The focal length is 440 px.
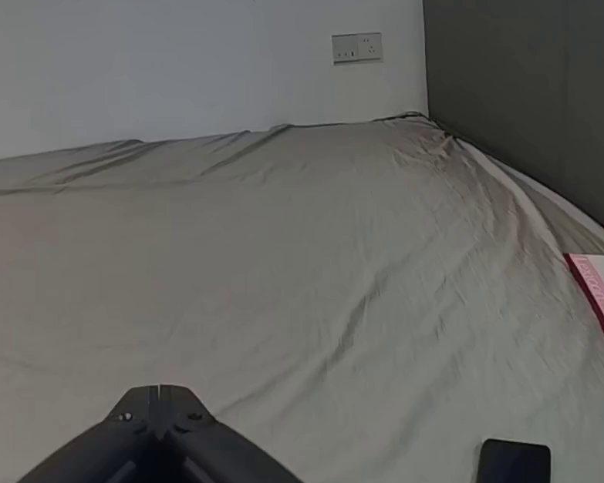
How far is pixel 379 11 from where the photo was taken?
1.363 metres

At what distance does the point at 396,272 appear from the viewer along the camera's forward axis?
0.692 m

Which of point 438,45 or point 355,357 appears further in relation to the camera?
point 438,45

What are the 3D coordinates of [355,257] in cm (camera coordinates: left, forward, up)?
(-8.9, 73.2, -2.7)

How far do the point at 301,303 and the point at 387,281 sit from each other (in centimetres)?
14.1

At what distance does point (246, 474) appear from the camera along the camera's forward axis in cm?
7.4

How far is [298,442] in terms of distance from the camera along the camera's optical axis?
1.396 ft

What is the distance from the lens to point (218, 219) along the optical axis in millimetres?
866

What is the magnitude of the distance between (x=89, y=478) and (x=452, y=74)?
1.411 m

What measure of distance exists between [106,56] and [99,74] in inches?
2.68

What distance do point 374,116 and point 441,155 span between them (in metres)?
0.439

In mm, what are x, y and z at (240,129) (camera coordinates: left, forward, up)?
(203, 1466, 383)

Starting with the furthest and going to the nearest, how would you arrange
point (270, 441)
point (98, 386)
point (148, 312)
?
1. point (148, 312)
2. point (98, 386)
3. point (270, 441)

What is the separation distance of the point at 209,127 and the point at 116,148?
0.327 meters

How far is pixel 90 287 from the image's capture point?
64.6cm

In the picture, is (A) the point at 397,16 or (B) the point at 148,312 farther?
(A) the point at 397,16

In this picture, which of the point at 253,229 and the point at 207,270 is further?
the point at 253,229

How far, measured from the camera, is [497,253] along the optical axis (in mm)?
731

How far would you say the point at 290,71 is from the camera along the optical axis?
1404 mm

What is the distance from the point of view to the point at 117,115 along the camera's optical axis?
1.361 meters

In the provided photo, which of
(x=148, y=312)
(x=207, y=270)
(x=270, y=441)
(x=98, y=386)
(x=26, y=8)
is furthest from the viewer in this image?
(x=26, y=8)

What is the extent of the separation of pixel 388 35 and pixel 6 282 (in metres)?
1.371

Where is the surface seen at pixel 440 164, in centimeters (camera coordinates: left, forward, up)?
(-36.4, 111.2, 18.8)
